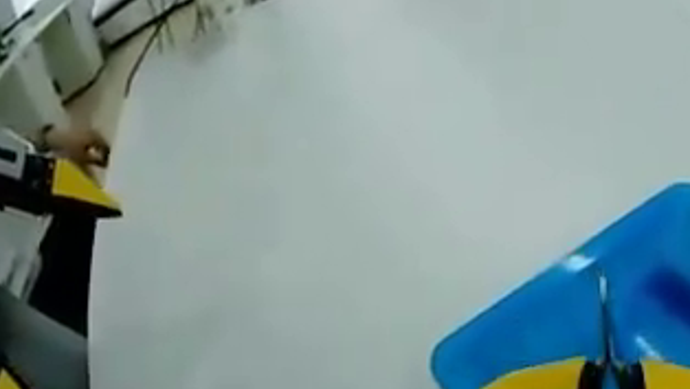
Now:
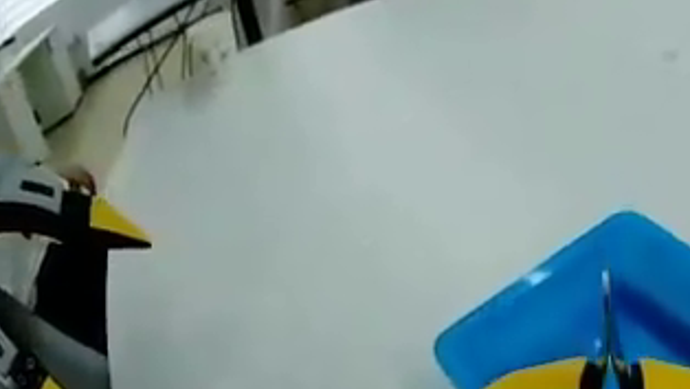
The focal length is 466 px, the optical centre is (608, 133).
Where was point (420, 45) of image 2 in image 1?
out of view
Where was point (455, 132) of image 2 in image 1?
[479, 89]
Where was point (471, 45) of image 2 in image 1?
out of view
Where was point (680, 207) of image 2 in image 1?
out of view
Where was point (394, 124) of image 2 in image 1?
[410, 79]
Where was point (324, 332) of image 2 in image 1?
[316, 322]
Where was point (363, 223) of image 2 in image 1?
[368, 191]
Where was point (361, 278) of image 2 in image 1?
[362, 257]
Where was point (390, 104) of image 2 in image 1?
[406, 58]
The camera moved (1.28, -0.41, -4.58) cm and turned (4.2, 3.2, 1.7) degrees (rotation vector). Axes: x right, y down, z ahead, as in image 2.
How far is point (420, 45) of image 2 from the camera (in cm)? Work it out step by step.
Same point in image 1: out of view, so can't triangulate
Estimated depth ≈ 52.2 cm
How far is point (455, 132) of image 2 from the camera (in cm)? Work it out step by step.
Same point in image 1: (479, 89)
Lens distortion: small
With the camera's turn undone = (479, 89) rotated by (-4.2, -3.2, -1.7) degrees = (450, 127)
Disparity in x = 450 - 455 = -5 px, too small to triangulate
Estimated depth ≈ 37.5 cm
